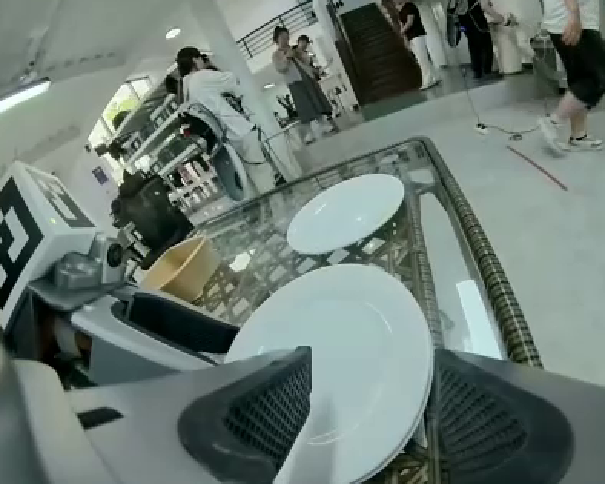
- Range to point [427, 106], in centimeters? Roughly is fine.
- 217 centimeters
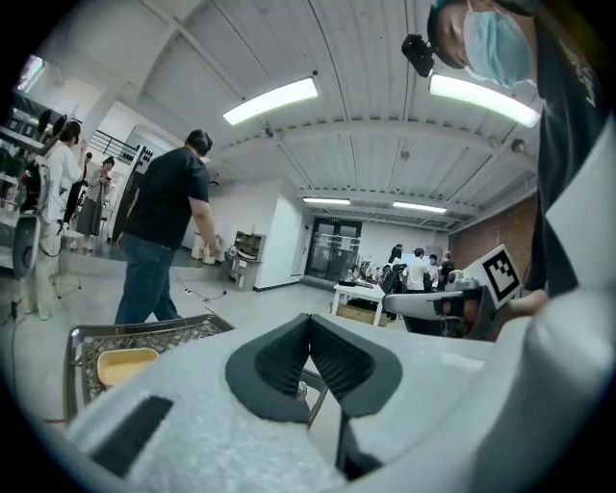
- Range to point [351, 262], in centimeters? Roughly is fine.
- 492 centimeters
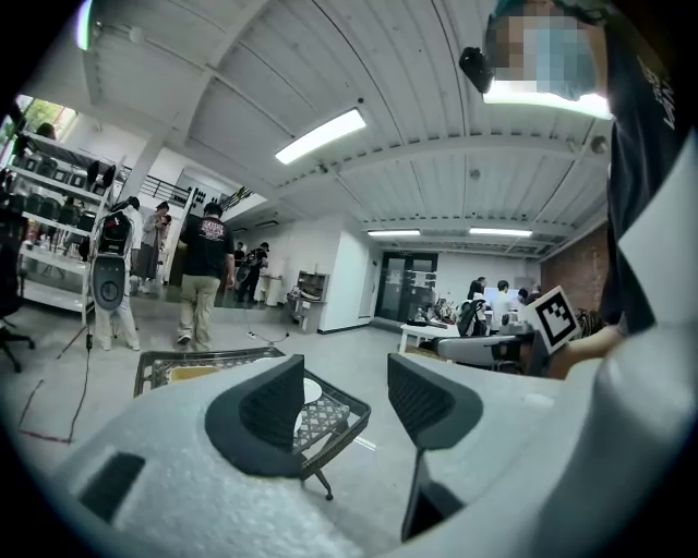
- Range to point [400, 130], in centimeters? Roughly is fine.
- 149 centimeters
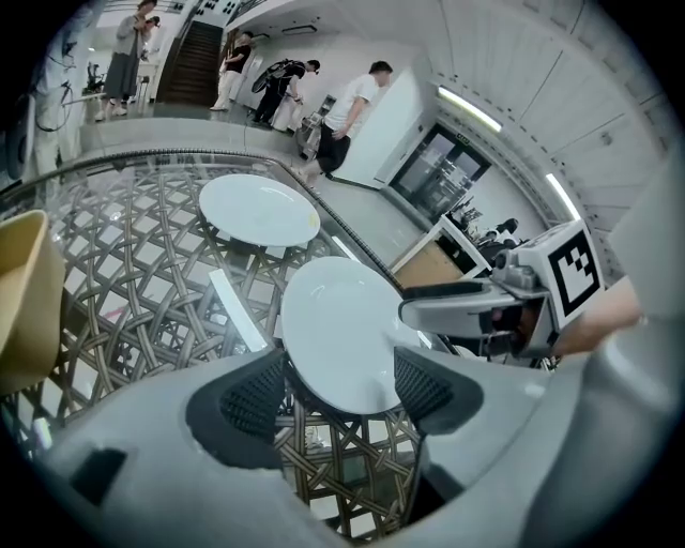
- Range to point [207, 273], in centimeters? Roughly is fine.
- 12 centimeters
